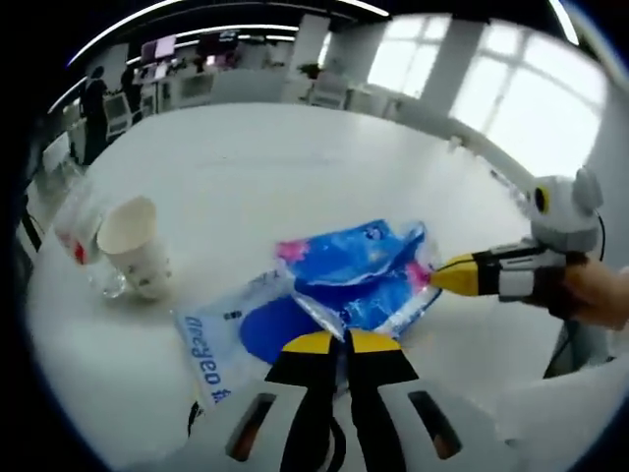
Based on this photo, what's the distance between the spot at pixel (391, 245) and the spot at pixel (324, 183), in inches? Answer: approx. 8.8 in
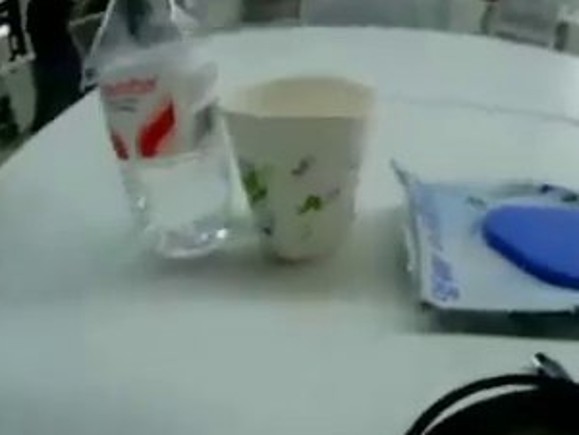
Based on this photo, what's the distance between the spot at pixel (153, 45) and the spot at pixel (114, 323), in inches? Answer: approx. 5.3 in
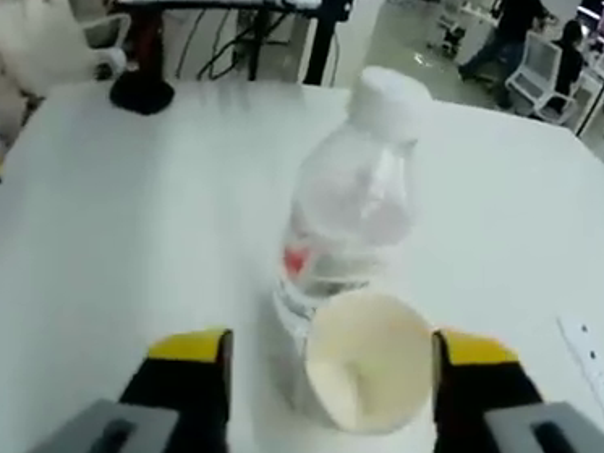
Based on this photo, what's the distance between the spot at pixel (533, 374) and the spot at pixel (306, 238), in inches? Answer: approx. 9.6 in
